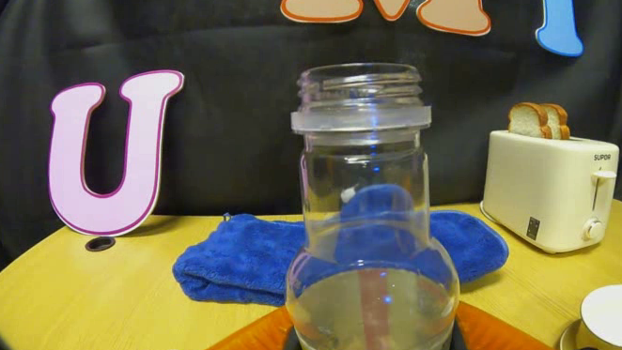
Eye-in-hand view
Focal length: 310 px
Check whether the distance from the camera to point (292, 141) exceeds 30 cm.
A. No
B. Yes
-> B
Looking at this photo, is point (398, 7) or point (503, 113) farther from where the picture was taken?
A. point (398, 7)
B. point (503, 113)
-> B
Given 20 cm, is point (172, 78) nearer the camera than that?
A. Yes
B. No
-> B
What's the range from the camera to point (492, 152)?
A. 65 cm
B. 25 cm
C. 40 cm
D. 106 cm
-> C
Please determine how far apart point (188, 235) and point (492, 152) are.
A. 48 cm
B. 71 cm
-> A
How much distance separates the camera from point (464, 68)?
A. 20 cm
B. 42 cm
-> B
